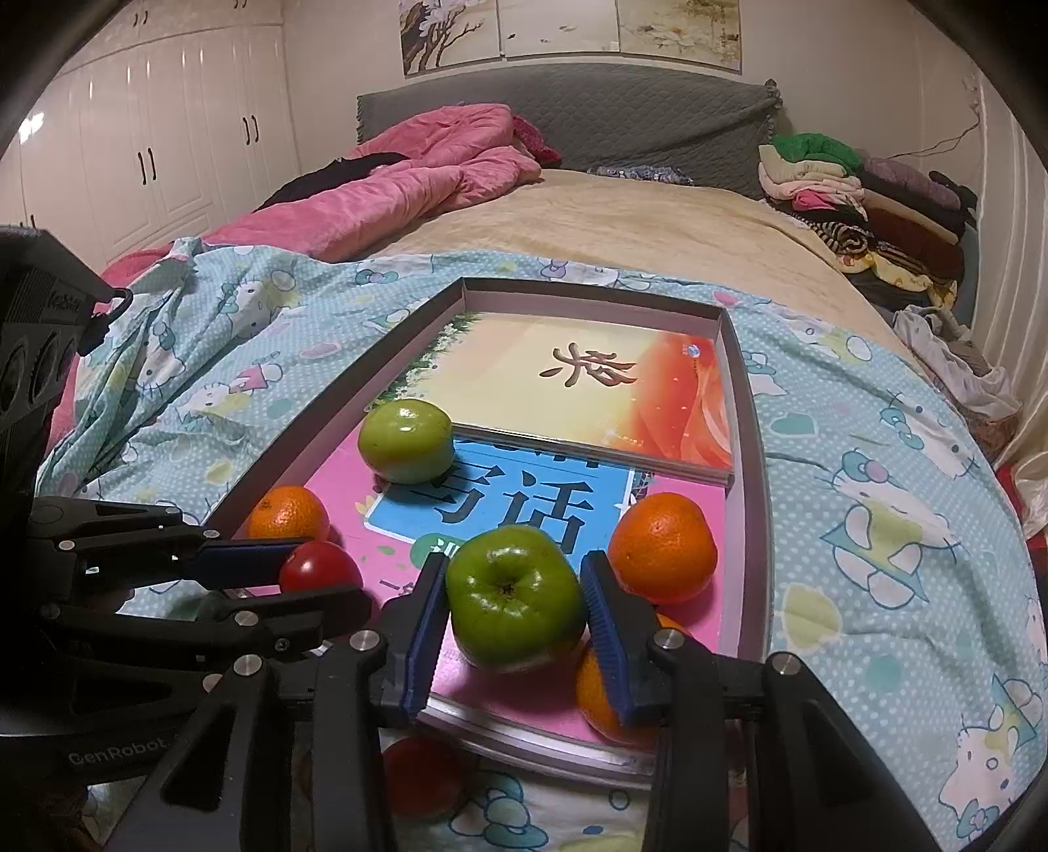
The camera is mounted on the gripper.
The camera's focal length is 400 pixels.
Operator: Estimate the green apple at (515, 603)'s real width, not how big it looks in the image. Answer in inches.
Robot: Approximately 1.3 inches.
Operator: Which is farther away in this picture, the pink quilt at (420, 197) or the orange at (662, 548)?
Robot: The pink quilt.
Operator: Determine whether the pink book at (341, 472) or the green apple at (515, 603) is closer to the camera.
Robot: The green apple.
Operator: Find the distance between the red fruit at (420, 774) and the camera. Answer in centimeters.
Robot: Approximately 9.2 centimeters.
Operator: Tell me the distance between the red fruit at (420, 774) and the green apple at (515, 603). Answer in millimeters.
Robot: Approximately 67 millimeters.
